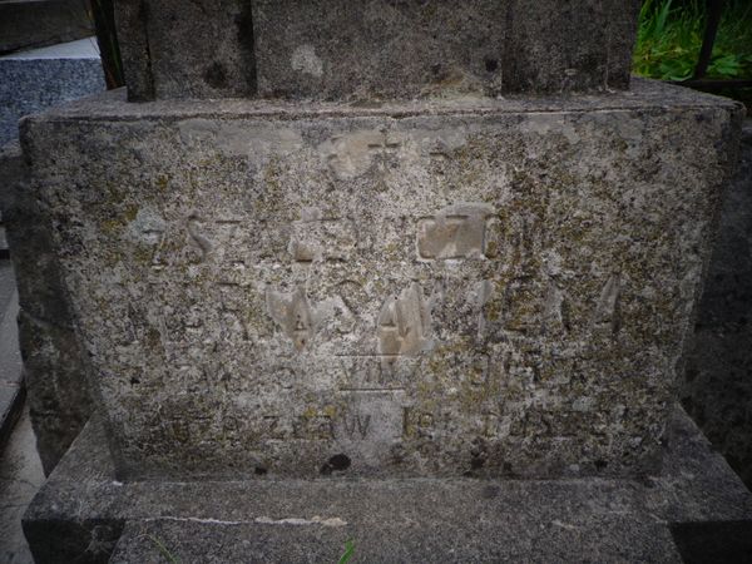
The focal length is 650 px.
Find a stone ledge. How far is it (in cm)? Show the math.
Pixel: (382, 108)
Endpoints: (21, 123), (738, 103)
Span in the image = √((738 − 21)² + (123 − 103)²) = 717 px
Actual span ≈ 58.4 cm
Distance = focal length × actual span ÷ span in the image = 650 × 58.4 ÷ 717 = 52.9 cm
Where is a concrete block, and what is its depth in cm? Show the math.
Pixel: (384, 277)
Endpoints: (63, 277), (699, 272)
Span in the image = √((699 − 63)² + (277 − 272)²) = 636 px
Actual span ≈ 55.5 cm
Distance = focal length × actual span ÷ span in the image = 650 × 55.5 ÷ 636 = 56.7 cm
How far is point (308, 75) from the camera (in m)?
0.54
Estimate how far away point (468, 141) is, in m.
0.52
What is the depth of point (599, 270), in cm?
56.1
